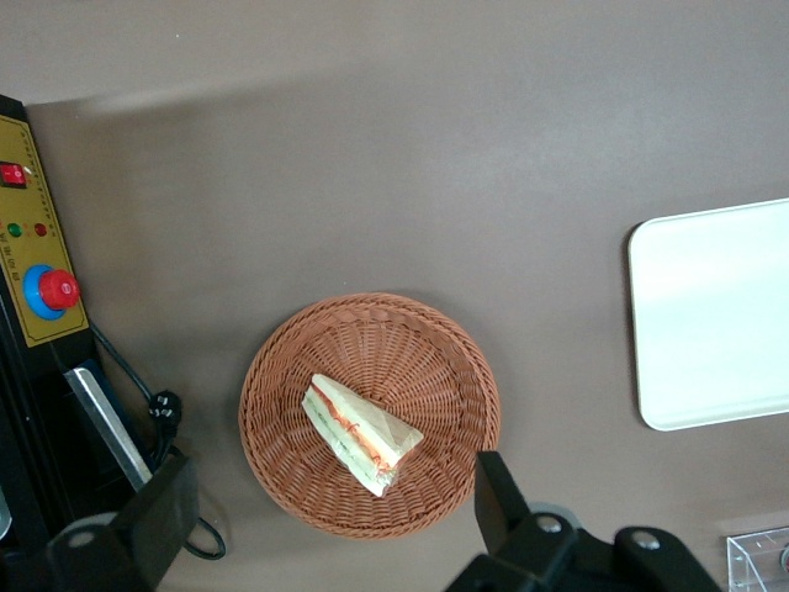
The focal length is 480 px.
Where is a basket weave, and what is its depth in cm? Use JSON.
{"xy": [387, 345], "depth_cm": 56.3}
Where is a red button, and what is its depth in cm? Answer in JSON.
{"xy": [58, 289], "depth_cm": 48.7}
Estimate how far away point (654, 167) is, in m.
0.550
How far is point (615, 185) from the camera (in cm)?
55.3
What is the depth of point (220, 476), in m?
0.601
